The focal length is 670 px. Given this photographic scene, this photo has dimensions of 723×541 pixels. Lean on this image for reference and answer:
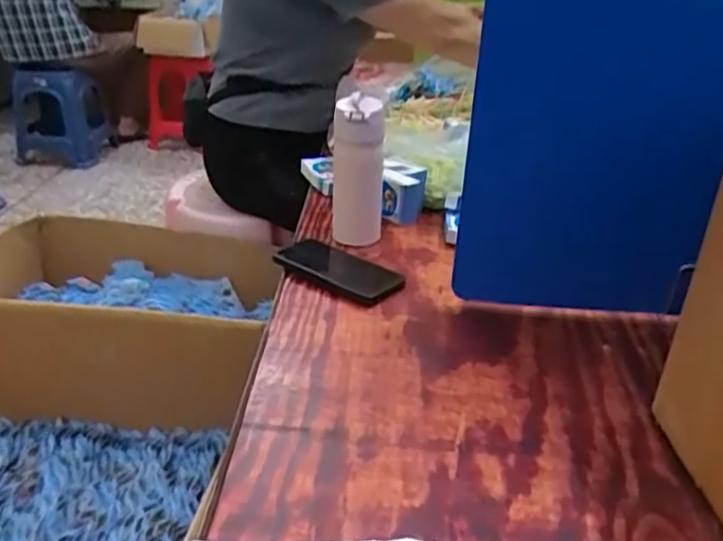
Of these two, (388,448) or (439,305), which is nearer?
(388,448)

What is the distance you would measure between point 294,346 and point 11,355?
41.6 centimetres

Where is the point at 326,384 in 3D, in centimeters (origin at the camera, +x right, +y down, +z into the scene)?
(-3.5, 11.2, 65.5)

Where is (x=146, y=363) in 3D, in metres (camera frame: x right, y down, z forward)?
(-0.265, 0.115, 0.823)

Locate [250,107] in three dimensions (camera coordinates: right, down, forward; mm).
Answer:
(-198, -290, 1189)

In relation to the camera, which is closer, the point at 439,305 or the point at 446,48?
the point at 439,305

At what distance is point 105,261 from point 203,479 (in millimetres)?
617

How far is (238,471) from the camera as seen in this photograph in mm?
557

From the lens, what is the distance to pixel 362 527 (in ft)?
1.652

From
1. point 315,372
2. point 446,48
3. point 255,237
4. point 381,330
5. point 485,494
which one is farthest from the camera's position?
point 255,237

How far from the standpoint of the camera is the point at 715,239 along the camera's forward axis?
0.518 metres

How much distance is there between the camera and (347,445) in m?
0.577

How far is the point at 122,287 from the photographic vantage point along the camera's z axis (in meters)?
1.237

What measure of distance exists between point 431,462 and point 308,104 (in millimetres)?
757

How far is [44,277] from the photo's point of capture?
1268 millimetres

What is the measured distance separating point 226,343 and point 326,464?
25.9 cm

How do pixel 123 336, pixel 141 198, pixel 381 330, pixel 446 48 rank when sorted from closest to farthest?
pixel 381 330 → pixel 123 336 → pixel 446 48 → pixel 141 198

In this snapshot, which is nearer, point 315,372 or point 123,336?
point 315,372

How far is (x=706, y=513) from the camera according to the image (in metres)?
0.534

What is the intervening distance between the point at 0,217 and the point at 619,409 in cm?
224.7

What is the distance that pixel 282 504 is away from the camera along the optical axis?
1.691 ft

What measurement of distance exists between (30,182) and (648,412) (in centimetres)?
248.8

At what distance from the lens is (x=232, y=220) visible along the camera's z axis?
1.285m
